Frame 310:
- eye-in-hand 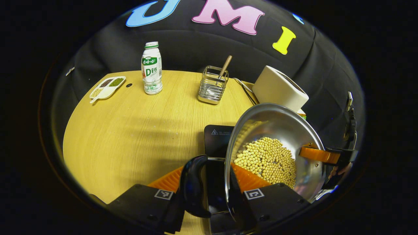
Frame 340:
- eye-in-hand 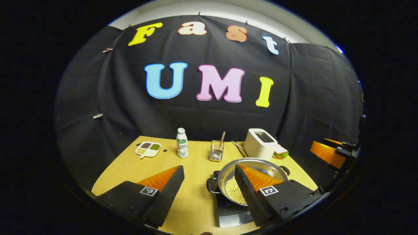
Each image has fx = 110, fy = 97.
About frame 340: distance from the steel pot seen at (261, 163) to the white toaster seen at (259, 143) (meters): 0.156
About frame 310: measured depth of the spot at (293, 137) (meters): 0.191
